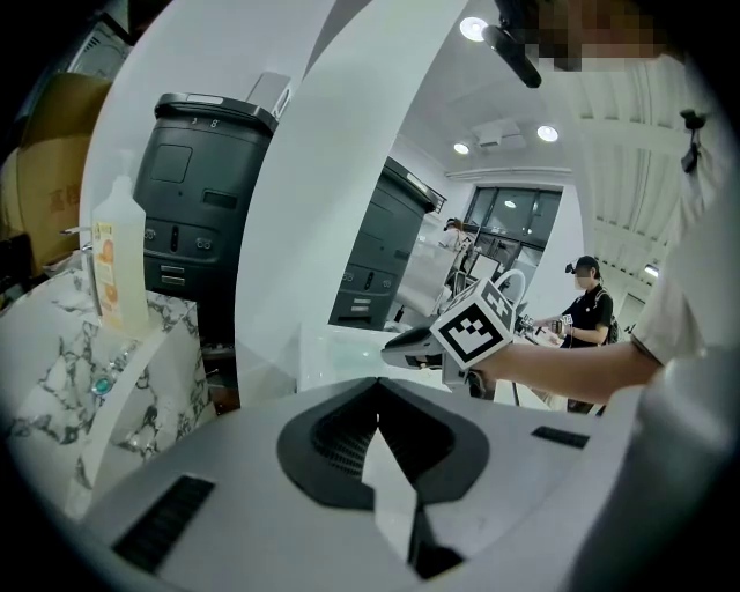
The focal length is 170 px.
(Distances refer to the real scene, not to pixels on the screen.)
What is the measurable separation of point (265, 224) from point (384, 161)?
0.261 metres

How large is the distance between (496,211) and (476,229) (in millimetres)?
953

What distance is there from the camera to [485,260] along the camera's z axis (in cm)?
257.5

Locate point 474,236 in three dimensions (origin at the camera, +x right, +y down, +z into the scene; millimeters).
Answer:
(3693, -2093, 5649)

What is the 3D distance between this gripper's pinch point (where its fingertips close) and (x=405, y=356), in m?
0.148

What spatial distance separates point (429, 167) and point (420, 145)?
2.820 ft

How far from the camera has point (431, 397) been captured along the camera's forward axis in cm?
7.8

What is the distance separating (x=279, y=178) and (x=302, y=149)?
0.215 feet

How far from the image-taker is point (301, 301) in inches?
14.35

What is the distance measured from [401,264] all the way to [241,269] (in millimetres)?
720

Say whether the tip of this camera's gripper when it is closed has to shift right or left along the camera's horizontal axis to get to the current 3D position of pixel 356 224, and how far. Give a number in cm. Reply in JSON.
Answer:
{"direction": "left", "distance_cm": 4.0}

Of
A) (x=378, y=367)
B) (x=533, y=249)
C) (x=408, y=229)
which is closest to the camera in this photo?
(x=378, y=367)

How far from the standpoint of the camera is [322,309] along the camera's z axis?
0.393m

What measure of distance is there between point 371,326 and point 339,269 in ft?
2.091

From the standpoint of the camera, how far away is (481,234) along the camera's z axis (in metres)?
5.453

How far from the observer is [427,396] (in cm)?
7.9

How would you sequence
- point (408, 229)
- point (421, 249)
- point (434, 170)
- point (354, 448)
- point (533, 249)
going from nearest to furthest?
point (354, 448) → point (408, 229) → point (421, 249) → point (533, 249) → point (434, 170)

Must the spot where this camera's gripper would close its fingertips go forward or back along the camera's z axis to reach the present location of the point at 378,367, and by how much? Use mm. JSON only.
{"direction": "forward", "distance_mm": 260}

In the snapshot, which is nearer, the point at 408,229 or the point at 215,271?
the point at 215,271

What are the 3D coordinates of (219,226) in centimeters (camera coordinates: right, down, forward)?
(-53.0, -23.5, 46.6)

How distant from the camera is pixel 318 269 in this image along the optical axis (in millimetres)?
351

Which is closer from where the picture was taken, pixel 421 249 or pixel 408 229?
pixel 408 229

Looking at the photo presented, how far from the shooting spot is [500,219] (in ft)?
15.818

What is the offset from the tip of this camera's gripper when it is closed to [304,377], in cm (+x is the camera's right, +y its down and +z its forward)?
(-11.9, 8.4, 15.0)

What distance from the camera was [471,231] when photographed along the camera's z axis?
5.784 meters

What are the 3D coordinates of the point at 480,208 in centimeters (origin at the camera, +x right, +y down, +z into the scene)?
(399.4, -317.5, 551.1)

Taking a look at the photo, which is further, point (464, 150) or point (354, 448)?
point (464, 150)
